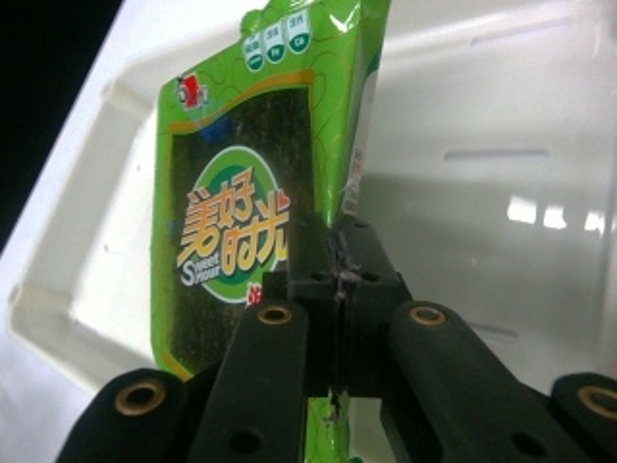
Query: Find a glossy green crinkled packet. Give the pixel, then the depth in inches.
Result: (263, 184), 5 inches
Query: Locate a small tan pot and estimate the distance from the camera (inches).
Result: The camera can't see the small tan pot from here.
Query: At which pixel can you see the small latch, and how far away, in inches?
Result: No small latch in view, so I can't say.
